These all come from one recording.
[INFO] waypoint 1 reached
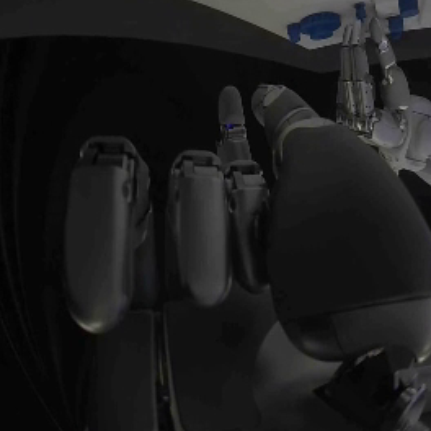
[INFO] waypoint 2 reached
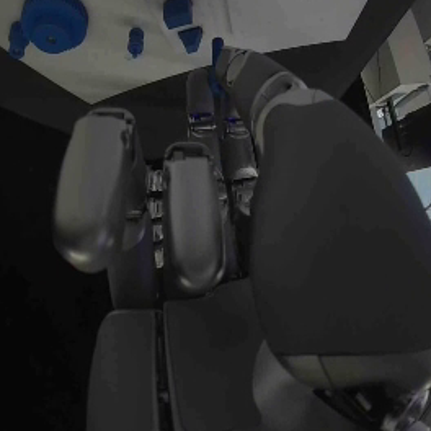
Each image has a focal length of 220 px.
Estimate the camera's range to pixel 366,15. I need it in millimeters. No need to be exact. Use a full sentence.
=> The estimated depth of pixel 366,15 from the camera is 169 millimetres.
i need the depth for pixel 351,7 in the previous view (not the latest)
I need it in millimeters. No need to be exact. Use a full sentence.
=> As far as I can tell, pixel 351,7 in the previous view (not the latest) is 180 millimetres from the camera.
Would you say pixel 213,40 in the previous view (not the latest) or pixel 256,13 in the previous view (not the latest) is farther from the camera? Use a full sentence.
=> Out of pixel 213,40 in the previous view (not the latest) and pixel 256,13 in the previous view (not the latest), the one further from the camera is pixel 213,40 in the previous view (not the latest).
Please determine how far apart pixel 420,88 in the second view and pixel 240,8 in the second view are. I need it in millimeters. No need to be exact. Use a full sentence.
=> The actual distance between pixel 420,88 in the second view and pixel 240,8 in the second view is close to 1603 millimetres.
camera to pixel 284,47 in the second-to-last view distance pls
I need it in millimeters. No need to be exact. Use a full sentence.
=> Pixel 284,47 in the second-to-last view has a depth from the camera of 371 millimetres.
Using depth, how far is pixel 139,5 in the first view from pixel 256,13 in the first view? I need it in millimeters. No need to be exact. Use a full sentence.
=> A string stretched from pixel 139,5 in the first view to pixel 256,13 in the first view would measure 140 millimetres.
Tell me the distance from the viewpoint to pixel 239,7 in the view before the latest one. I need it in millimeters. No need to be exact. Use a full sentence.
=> The estimated depth of pixel 239,7 in the view before the latest one from the camera is 198 millimetres.
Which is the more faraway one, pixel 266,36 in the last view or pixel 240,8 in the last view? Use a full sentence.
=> Between pixel 266,36 in the last view and pixel 240,8 in the last view, the object deeper in the scene is pixel 266,36 in the last view.
